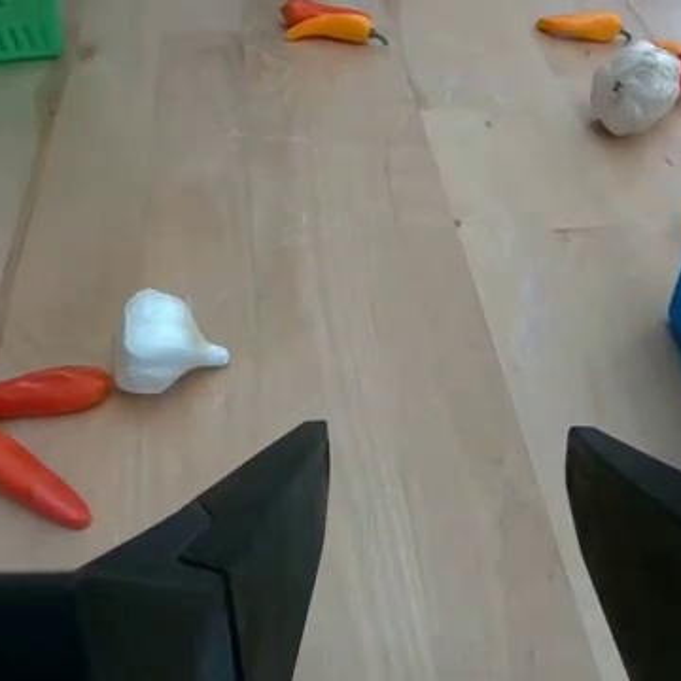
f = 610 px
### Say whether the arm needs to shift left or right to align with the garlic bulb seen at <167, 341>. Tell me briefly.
Left for the garlic bulb seen at <167, 341>.

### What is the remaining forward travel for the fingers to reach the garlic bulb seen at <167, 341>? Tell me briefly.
I'd say 9.5 cm.

